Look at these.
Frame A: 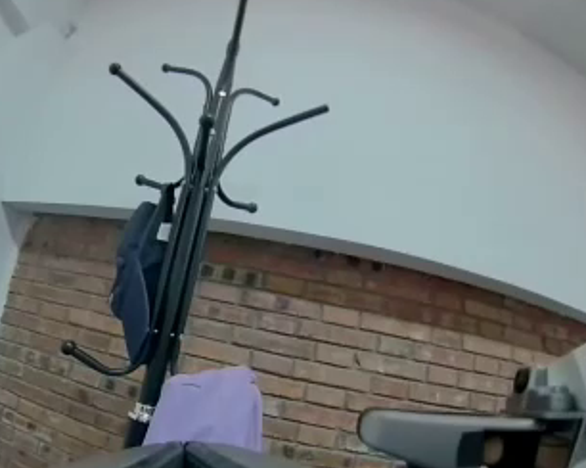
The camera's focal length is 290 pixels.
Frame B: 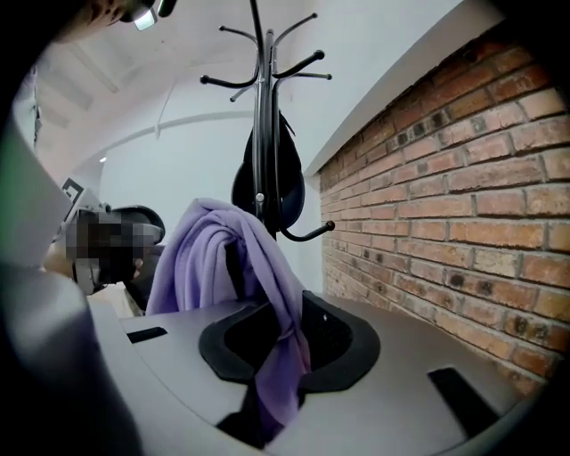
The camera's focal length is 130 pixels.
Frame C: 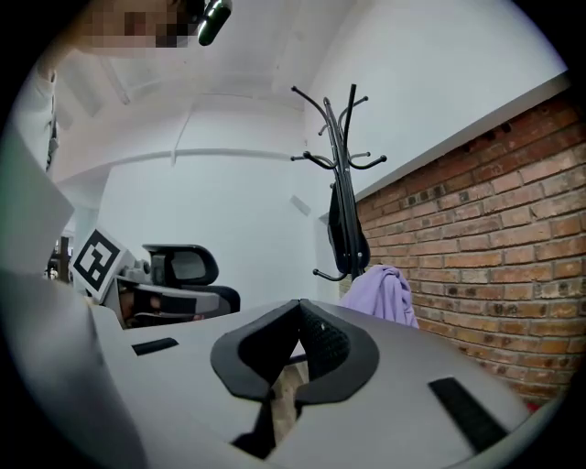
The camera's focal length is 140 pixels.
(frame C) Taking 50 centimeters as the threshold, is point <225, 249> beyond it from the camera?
yes
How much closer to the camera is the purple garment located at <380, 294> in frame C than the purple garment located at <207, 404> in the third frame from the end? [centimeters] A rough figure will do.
7 centimeters
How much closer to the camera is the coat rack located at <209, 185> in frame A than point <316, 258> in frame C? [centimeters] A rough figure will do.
68 centimeters
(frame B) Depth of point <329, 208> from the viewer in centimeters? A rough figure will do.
87 centimeters
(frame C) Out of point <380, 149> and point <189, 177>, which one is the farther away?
point <189, 177>
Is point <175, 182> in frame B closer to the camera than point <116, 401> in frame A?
no
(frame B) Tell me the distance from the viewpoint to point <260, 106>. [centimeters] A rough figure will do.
20 centimeters
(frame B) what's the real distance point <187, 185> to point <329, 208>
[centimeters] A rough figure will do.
119 centimeters
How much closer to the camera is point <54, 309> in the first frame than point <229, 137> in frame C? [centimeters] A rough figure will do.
49 centimeters
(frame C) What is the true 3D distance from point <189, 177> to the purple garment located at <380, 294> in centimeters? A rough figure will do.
157 centimeters
